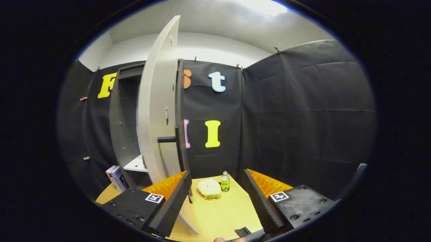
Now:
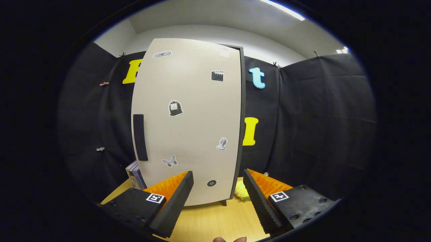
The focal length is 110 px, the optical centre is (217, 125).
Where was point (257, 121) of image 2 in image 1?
[219, 123]
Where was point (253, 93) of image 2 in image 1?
[213, 97]
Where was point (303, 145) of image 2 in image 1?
[268, 142]
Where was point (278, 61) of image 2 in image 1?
[241, 62]
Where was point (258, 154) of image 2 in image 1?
[225, 154]
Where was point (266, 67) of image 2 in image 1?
[228, 70]
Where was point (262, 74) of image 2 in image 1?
[222, 78]
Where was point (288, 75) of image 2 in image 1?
[250, 75]
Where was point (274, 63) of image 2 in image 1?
[237, 65]
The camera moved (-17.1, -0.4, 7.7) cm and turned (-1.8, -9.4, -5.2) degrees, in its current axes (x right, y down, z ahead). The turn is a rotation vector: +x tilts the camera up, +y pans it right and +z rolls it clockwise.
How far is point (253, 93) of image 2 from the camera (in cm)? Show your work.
In image 1: (213, 97)
Lens distortion: too large to triangulate
Depth by eye ≈ 94.2 cm
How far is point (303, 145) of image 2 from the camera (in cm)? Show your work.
In image 1: (268, 142)
Lens distortion: too large to triangulate
Depth by eye ≈ 73.2 cm
